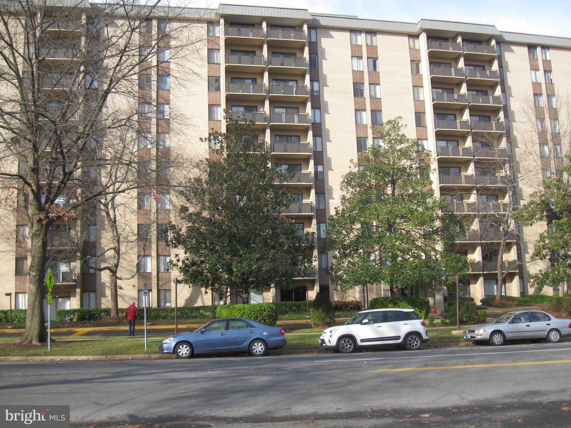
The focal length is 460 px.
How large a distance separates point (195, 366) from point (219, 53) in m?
32.4

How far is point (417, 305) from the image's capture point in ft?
79.9

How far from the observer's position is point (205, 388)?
30.1 ft

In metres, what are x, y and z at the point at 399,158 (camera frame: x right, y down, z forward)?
(6.49, -3.16, 26.06)

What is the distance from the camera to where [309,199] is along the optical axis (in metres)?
38.9

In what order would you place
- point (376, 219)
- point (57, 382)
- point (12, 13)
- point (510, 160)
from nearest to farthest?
point (57, 382)
point (12, 13)
point (376, 219)
point (510, 160)

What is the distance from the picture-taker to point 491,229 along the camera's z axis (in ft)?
129

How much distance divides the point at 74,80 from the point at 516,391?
17765 mm

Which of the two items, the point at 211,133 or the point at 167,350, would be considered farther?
the point at 211,133

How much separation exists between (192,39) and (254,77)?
1840 centimetres

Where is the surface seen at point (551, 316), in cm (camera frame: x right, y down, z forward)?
(1038, 401, 1789)

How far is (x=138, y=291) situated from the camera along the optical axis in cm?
3584

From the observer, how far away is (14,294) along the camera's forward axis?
34.1 metres

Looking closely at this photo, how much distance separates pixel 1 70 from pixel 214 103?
21785 millimetres

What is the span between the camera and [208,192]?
23.6 metres

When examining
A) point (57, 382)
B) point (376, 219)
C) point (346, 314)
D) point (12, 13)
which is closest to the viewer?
point (57, 382)

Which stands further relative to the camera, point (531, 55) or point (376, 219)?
point (531, 55)

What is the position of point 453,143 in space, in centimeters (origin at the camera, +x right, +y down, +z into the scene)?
(1571, -657, 4297)

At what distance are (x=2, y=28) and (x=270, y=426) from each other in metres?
23.3

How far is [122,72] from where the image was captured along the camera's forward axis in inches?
766

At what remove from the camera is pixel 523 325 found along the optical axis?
17.4 metres

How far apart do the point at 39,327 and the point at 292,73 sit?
97.9 ft

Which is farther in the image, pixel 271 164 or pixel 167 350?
pixel 271 164
